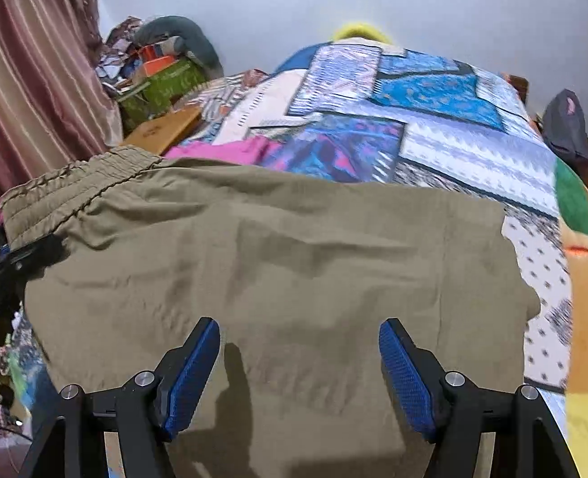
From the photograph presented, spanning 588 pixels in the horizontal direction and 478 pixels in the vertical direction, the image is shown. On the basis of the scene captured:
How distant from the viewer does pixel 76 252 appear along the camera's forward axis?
0.15 metres

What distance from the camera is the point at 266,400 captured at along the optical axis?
100mm

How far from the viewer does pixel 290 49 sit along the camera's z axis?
4.447 feet

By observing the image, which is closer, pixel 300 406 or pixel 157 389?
pixel 157 389

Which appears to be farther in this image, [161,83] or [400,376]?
[161,83]

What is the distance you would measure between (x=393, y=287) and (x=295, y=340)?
0.177 feet

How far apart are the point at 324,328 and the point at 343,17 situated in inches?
62.47

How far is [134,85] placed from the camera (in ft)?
4.22

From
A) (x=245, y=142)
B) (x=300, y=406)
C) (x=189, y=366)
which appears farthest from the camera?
(x=245, y=142)

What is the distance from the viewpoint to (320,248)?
14.2cm

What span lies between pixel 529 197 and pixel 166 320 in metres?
0.39

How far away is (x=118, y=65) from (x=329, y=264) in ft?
6.73

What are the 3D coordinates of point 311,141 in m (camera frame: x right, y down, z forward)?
(0.022, -0.130, 0.354)

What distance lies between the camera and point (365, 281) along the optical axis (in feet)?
0.43

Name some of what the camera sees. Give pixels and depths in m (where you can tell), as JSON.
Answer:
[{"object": "pants", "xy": [288, 263], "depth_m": 0.139}, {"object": "curtain", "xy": [14, 83]}, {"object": "dark bag", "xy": [565, 123]}]

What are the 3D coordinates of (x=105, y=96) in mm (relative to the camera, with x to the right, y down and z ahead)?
(-1244, -961, 1342)

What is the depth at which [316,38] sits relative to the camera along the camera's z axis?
125.9 cm

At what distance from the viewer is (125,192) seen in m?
0.18
